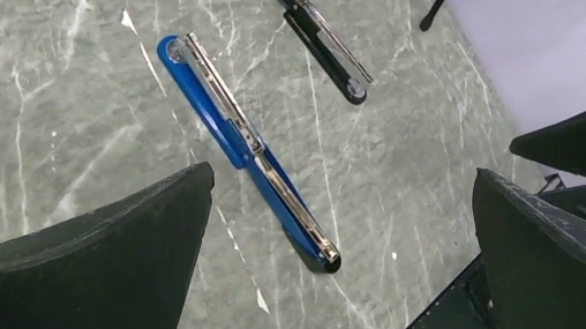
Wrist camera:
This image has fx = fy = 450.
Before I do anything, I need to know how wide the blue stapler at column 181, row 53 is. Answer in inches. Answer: Roughly 1.6 in.
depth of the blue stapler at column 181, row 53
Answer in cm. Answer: Roughly 44.7 cm.
